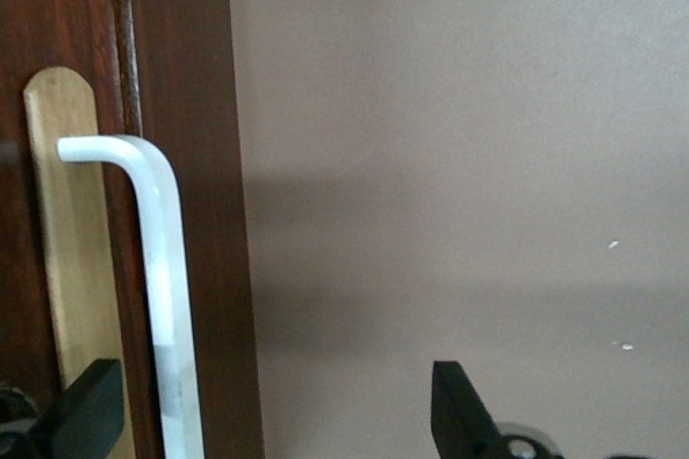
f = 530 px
tool tip to the handle @ (137, 156) ... 3 inches.
